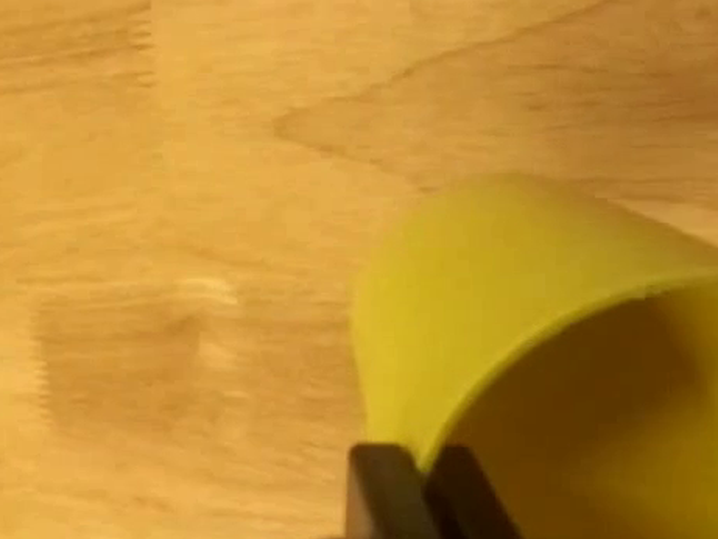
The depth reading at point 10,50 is 32.2 cm.
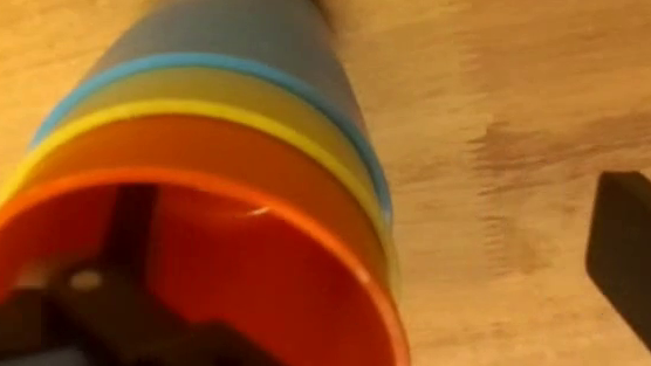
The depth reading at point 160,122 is 14.5 cm.
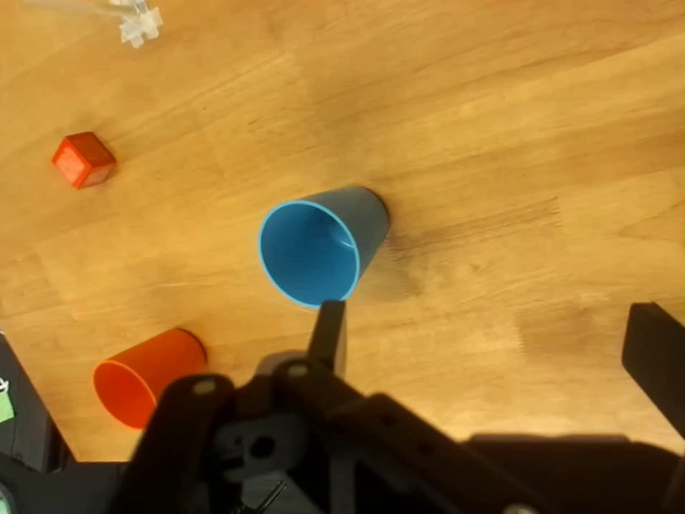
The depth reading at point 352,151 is 40.3 cm.
